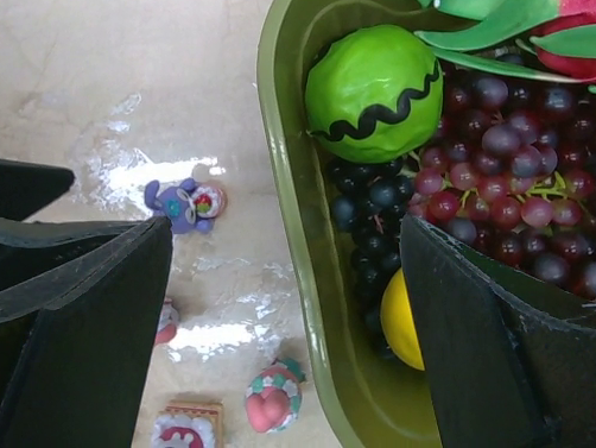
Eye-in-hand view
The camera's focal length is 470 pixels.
Question: In this wrist-camera shot, is the green ball to the right or the left of the pink toy at (272, 399)?
Answer: Right

Question: Across the image, toward the small purple toy at (192, 203), which way does the green ball need to go? Left or right?
Answer: Left

Question: Camera-relative depth: does the small purple toy at (192, 203) move closer or farther to get to the green ball?
Answer: Closer

